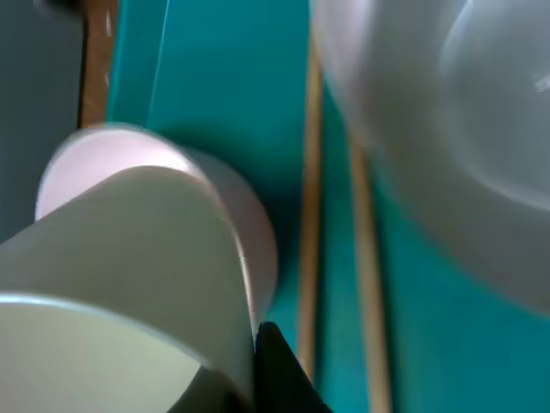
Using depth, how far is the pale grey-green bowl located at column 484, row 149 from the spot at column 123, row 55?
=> Approx. 6.5 in
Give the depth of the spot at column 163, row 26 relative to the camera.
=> Approx. 7.0 in
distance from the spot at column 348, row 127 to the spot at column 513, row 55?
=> Approx. 2.2 in
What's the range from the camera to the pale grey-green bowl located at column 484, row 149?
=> Approx. 5.0 in
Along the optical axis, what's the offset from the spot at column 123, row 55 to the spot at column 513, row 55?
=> Approx. -2.4 in
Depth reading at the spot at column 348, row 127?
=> Approx. 5.9 in
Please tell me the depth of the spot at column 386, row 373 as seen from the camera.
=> Approx. 6.1 in
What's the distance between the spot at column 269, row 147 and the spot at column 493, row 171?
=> Approx. 3.4 in
